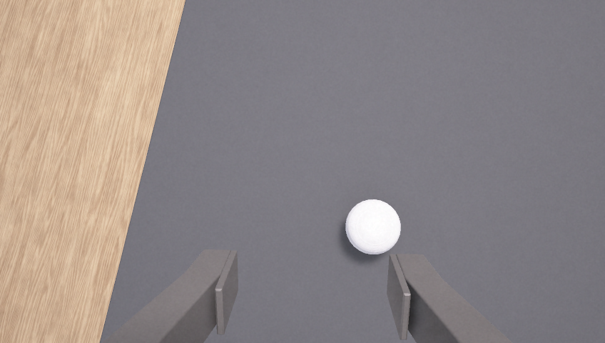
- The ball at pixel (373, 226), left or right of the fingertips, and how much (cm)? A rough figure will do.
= right: 6
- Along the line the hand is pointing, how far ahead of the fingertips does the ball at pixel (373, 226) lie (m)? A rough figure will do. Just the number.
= 0.26
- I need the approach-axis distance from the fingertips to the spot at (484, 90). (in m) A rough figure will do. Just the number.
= 0.37
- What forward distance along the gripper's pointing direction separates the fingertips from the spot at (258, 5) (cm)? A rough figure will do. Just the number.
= 42
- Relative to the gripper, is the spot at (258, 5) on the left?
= yes
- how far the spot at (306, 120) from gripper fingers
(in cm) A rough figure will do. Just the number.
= 36
